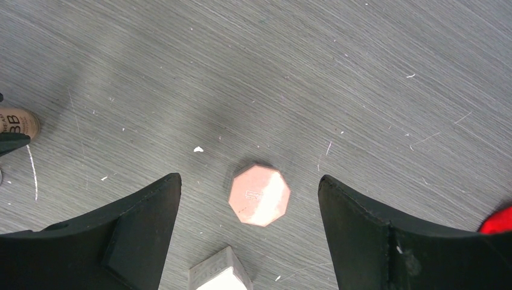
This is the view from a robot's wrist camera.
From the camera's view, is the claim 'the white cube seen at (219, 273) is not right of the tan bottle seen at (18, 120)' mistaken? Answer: yes
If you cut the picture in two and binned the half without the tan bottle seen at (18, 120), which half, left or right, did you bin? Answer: right
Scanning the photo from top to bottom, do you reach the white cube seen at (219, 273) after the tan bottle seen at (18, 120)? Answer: yes
